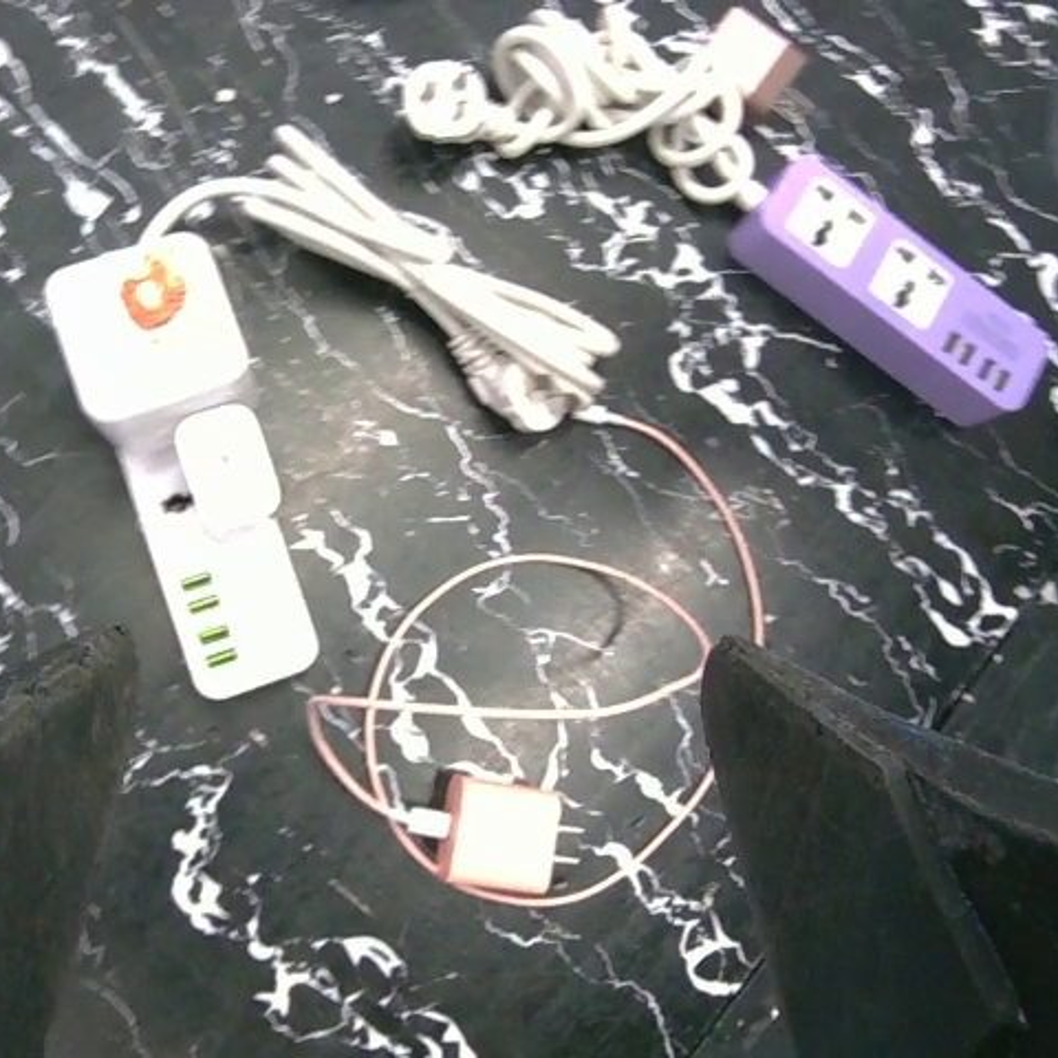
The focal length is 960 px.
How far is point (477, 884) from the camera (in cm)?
38.1
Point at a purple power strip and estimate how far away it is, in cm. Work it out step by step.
Position in the image: (823, 243)
Endpoints: (766, 201), (1027, 396)
Size in the image = √((1027 − 766)² + (396 − 201)²) = 326 px
Physical size ≈ 15.9 cm
Depth = focal length × physical size / size in the image = 960 × 15.9 / 326 = 46.8 cm
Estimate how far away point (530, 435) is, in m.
0.436
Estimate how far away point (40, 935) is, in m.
0.114
